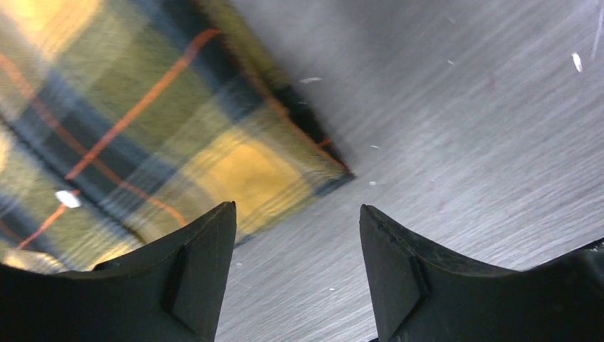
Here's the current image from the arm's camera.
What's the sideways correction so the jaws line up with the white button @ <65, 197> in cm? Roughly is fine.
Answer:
It's 14 centimeters to the left.
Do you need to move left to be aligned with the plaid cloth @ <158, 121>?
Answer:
Yep.
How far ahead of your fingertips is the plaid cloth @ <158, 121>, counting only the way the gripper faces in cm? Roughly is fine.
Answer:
4 centimeters along the approach axis.
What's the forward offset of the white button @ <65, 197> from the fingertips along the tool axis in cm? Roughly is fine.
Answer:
Approx. 2 centimeters.
